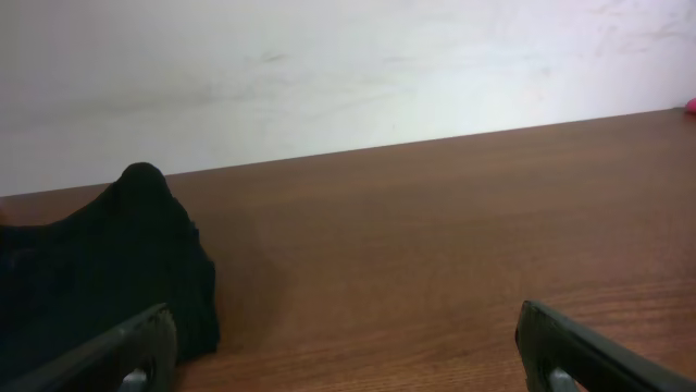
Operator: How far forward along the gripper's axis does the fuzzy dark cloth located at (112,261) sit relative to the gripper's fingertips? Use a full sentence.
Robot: The fuzzy dark cloth located at (112,261) lies ahead of the gripper tips, along the gripper axis, by 16.8 cm.
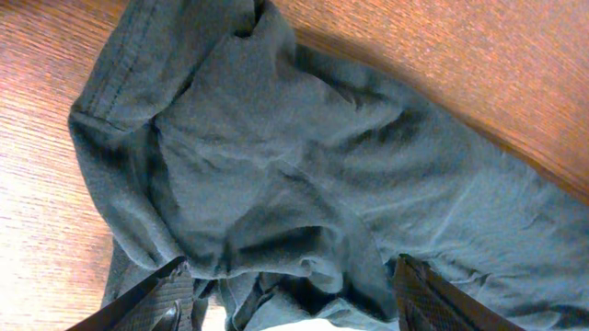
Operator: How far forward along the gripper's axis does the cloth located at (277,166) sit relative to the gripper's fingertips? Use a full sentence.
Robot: The cloth located at (277,166) lies ahead of the gripper tips, along the gripper axis, by 9.0 cm.
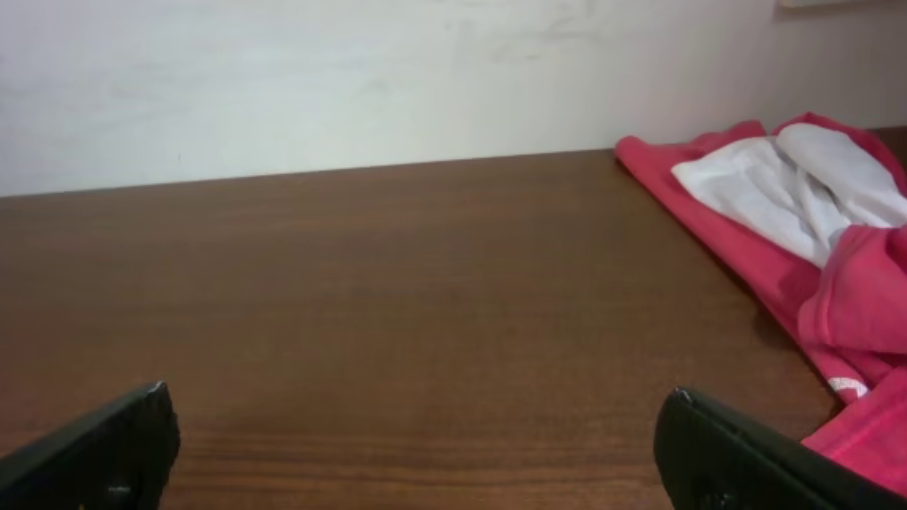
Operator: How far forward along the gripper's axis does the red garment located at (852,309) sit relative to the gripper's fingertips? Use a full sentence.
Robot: The red garment located at (852,309) lies ahead of the gripper tips, along the gripper axis, by 17.1 cm.
